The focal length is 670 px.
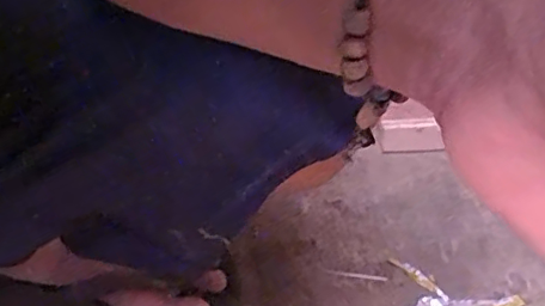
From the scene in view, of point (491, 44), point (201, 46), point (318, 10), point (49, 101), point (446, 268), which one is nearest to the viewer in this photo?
point (491, 44)

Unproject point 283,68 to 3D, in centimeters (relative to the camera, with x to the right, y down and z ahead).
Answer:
(0.5, -3.6, 28.6)

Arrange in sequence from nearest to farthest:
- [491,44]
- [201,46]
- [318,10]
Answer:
[491,44] → [318,10] → [201,46]

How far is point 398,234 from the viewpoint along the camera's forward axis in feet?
2.243

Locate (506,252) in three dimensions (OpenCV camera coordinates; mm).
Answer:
(244, 104, 680)

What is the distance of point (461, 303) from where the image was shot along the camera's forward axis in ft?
2.083

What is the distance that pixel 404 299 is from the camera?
2.103ft

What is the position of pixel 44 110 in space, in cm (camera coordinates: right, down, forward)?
(-11.7, -2.2, 35.1)

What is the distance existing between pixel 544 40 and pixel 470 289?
559 millimetres

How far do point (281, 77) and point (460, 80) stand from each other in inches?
5.58

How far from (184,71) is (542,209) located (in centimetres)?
20.1

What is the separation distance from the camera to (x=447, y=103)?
0.520ft

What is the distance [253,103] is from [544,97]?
0.180 meters

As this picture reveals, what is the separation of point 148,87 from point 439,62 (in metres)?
0.198

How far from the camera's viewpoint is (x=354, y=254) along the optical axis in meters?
0.674

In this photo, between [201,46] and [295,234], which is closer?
[201,46]

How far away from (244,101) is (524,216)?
168mm

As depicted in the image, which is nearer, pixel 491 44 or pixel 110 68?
pixel 491 44

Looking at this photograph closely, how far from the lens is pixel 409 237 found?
2.237 feet

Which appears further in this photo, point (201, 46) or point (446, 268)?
point (446, 268)

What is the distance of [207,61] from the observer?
0.308 m

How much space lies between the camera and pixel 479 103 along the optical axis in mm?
150

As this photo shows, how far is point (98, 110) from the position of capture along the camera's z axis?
1.121ft
